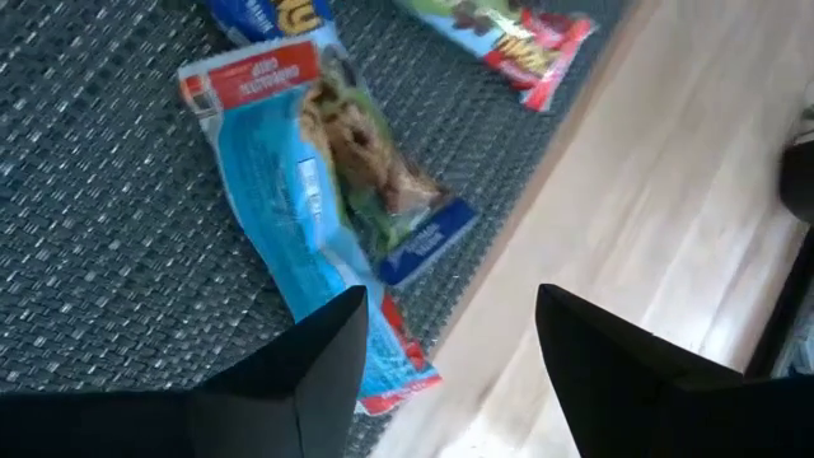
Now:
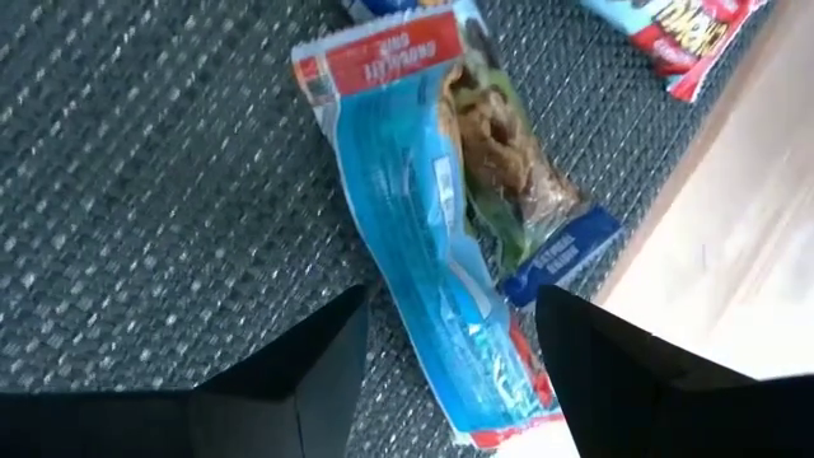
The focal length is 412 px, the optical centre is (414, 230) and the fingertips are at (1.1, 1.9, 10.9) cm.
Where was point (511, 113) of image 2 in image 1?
[368, 122]
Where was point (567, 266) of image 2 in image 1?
[433, 249]
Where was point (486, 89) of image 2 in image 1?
[344, 103]
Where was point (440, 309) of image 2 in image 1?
[315, 288]
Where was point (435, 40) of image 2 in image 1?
[298, 64]
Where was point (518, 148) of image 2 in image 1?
[375, 150]
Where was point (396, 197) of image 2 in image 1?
[270, 195]
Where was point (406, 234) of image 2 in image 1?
[280, 225]
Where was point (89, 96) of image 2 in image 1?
out of view
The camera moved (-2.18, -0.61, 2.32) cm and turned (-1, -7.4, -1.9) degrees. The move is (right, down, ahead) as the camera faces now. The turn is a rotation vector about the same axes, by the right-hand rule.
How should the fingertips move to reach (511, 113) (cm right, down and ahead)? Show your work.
Match in image 1: (368, 122)
Lens distortion: small
Without the rotation = (368, 122) rotated by (1, 7.4, 1.9) degrees = (425, 114)
Parallax in x = 425 − 511 = -86 px
Pixels from centre = 425 − 414 = 11 px
Depth = (focal length × move right − pixels from centre × move ahead) / parallax = (412 × (-2.18) − 11 × 2.32) / (-86) = (-898.16 − 25.52) / (-86) = -923.68 / (-86) = 10.7 cm
Right of the camera = (x − centre x) × depth / focal length = (511 − 414) × 10.7 / 412 = 2.5 cm
Down from the camera = (y − centre y) × depth / focal length = (113 − 230) × 10.7 / 412 = -3.0 cm
Offset = (right, down, depth) − fingertips = (2.5, -3.0, 10.7) − (1.1, 1.9, 10.9) = (1.4, -4.9, -0.2) cm
Would closing now pinch that exact spot? no
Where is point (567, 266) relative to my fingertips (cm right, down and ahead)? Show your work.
Match in image 1: (433, 249)
Lens distortion: small
Without the rotation = (433, 249) rotated by (1, 7.4, 1.9) degrees = (486, 244)
Parallax in x = 486 − 567 = -81 px
Pixels from centre = 486 − 414 = 72 px
Depth = (focal length × move right − pixels from centre × move ahead) / parallax = (412 × (-2.18) − 72 × 2.32) / (-81) = (-898.16 − 167.04) / (-81) = -1065.2 / (-81) = 13.2 cm
Right of the camera = (x − centre x) × depth / focal length = (567 − 414) × 13.2 / 412 = 4.9 cm
Down from the camera = (y − centre y) × depth / focal length = (266 − 230) × 13.2 / 412 = 1.2 cm
Offset = (right, down, depth) − fingertips = (4.9, 1.2, 13.2) − (1.1, 1.9, 10.9) = (3.8, -0.7, 2.3) cm
Would closing now pinch that exact spot? no
